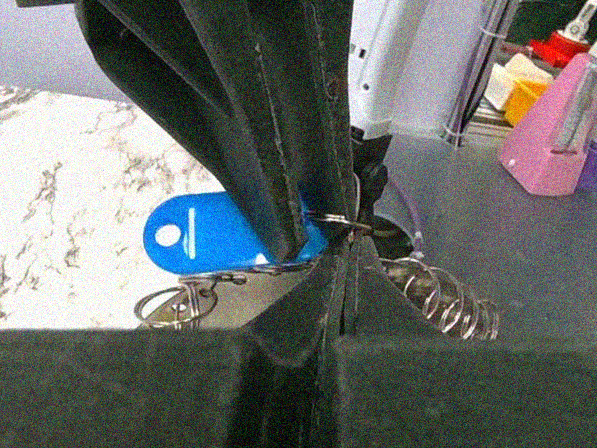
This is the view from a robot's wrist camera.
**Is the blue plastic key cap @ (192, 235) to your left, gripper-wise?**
yes

